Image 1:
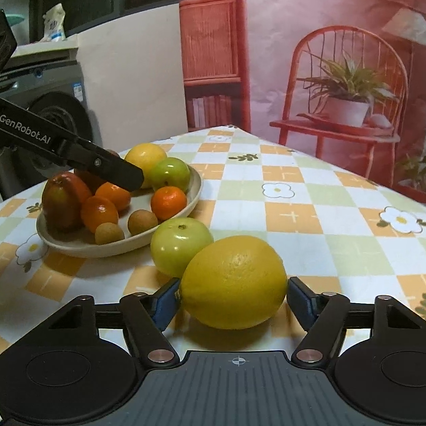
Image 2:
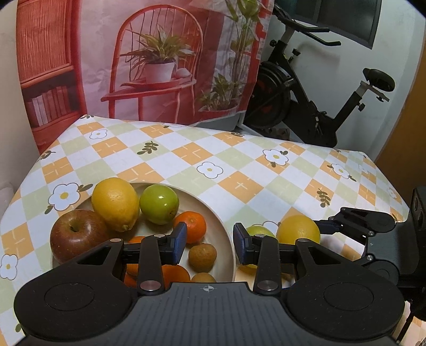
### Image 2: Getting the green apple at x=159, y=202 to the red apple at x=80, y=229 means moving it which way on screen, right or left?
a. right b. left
b

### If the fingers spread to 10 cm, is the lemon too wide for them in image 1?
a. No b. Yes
a

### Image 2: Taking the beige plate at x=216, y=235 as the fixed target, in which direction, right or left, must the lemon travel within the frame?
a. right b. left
a

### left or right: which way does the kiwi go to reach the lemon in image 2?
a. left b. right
a

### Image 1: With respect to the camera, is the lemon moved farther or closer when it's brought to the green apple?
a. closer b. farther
b

